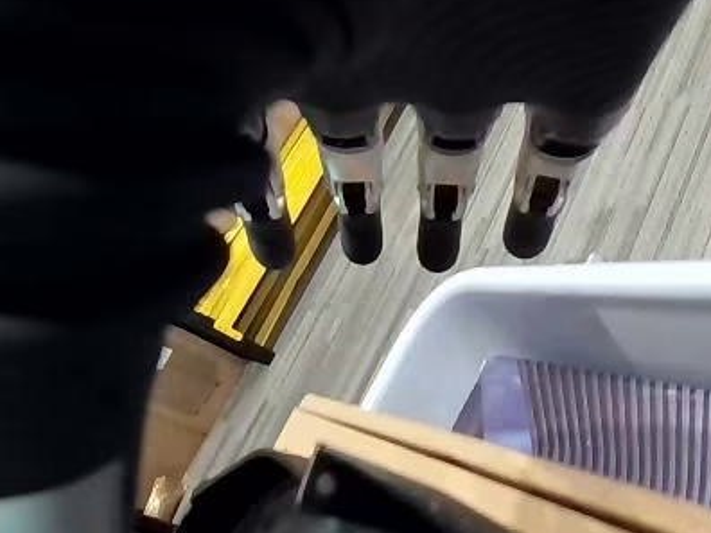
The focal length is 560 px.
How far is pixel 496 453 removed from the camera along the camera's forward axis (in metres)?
0.16

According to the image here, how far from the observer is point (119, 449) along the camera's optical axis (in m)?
0.08

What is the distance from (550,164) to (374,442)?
11.5cm

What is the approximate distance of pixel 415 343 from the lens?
0.37m

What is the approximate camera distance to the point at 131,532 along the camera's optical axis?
0.305 feet

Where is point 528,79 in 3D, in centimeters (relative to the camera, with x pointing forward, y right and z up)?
(9.1, 2.7, 2.9)

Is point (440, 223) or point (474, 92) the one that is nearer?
point (474, 92)

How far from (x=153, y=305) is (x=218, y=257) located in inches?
0.42

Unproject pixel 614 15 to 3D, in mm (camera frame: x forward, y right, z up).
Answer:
(79, 35, 33)

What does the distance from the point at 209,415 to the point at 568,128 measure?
1.80 m

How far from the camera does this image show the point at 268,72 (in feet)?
0.22

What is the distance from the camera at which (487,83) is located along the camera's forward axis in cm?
9.1

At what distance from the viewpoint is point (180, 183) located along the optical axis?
0.214 ft

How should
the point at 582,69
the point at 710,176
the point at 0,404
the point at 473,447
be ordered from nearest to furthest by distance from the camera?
the point at 0,404
the point at 582,69
the point at 473,447
the point at 710,176

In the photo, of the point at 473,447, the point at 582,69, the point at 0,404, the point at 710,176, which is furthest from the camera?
the point at 710,176

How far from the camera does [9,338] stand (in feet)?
0.20

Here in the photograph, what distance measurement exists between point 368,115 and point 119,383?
0.07m

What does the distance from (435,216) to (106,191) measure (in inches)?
4.74

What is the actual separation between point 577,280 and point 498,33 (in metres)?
0.25

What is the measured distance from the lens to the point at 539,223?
170 mm

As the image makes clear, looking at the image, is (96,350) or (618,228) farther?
(618,228)

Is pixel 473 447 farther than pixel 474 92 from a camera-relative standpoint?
Yes

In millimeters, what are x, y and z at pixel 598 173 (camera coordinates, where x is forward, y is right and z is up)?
(1013, 430, 164)
